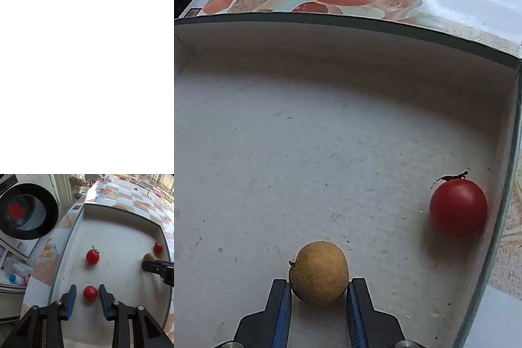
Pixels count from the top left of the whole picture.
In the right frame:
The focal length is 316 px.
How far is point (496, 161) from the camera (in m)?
0.117
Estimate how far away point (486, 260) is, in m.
0.092
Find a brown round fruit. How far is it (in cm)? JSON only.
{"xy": [318, 272], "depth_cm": 11.2}
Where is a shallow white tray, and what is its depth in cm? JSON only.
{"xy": [325, 39], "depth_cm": 13.9}
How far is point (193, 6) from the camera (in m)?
0.217
